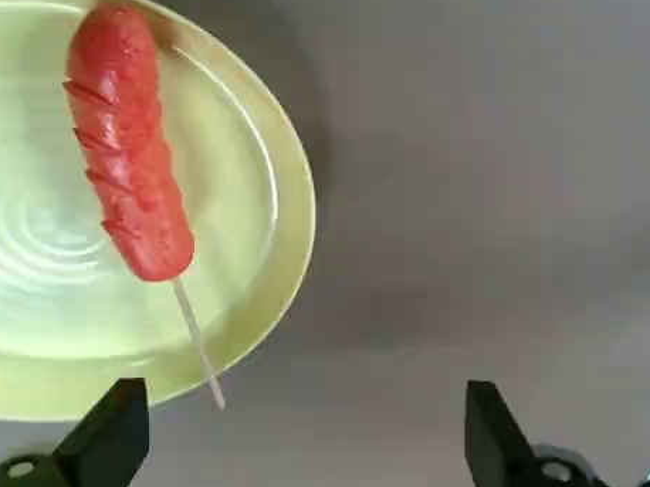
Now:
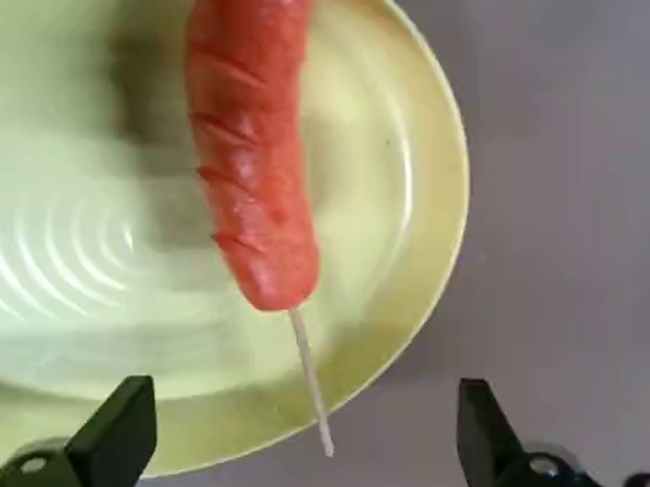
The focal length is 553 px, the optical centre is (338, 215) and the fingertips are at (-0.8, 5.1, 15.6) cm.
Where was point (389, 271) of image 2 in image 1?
[266, 254]
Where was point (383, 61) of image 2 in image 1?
[235, 89]
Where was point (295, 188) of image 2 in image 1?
[160, 185]
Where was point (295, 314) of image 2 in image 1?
[177, 285]
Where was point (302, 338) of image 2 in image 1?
[188, 305]
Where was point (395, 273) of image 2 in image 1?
[270, 255]
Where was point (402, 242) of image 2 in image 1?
[273, 232]
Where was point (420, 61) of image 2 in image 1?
[259, 91]
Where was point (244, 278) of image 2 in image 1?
[127, 255]
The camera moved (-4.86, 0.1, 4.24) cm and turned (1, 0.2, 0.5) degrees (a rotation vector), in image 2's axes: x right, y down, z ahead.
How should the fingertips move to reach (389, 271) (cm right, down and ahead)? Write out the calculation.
Match in image 1: (266, 254)
Lens distortion: small
Without the rotation = (266, 254) rotated by (-1, -0.2, -0.5) degrees = (264, 264)
Disparity in x = 264 - 389 = -125 px
Pixels from centre = 264 - 338 = -74 px
Depth = (focal length · move right - pixels from centre · move ahead) / disparity = (553 · (-4.86) - (-74) · 4.24) / (-125) = (-2687.58 - (-313.76)) / (-125) = -2373.82 / (-125) = 19.0 cm
Right of the camera = (x - centre x) · depth / focal length = (389 - 338) · 19.0 / 553 = 1.8 cm
Down from the camera = (y - centre y) · depth / focal length = (271 - 215) · 19.0 / 553 = 1.9 cm
Offset = (right, down, depth) - fingertips = (1.8, 1.9, 19.0) - (-0.8, 5.1, 15.6) = (2.6, -3.2, 3.4) cm
Would closing now pinch that exact spot? no
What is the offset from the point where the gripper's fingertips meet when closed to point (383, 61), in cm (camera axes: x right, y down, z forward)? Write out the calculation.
Match in image 1: (235, 89)
Lens distortion: small
Without the rotation = (235, 89) rotated by (-1, -0.2, -0.5) degrees = (232, 100)
Disparity in x = 232 - 383 = -151 px
Pixels from centre = 232 - 338 = -106 px
Depth = (focal length · move right - pixels from centre · move ahead) / disparity = (553 · (-4.86) - (-106) · 4.24) / (-151) = (-2687.58 - (-449.44)) / (-151) = -2238.14 / (-151) = 14.8 cm
Right of the camera = (x - centre x) · depth / focal length = (383 - 338) · 14.8 / 553 = 1.2 cm
Down from the camera = (y - centre y) · depth / focal length = (61 - 215) · 14.8 / 553 = -4.1 cm
Offset = (right, down, depth) - fingertips = (1.2, -4.1, 14.8) - (-0.8, 5.1, 15.6) = (2.0, -9.2, -0.8) cm
Would closing now pinch that exact spot? no
